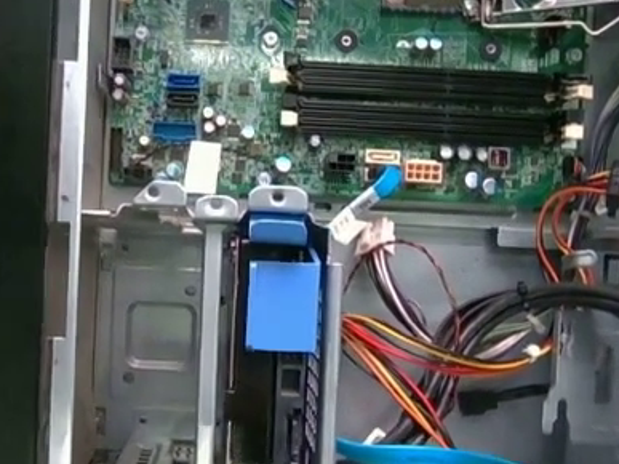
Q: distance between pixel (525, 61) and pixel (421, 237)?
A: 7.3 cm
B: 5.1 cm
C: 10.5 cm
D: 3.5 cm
C

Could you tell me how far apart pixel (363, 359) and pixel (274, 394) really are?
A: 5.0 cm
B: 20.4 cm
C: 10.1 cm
C

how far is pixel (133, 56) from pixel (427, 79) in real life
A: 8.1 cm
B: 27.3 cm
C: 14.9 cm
C

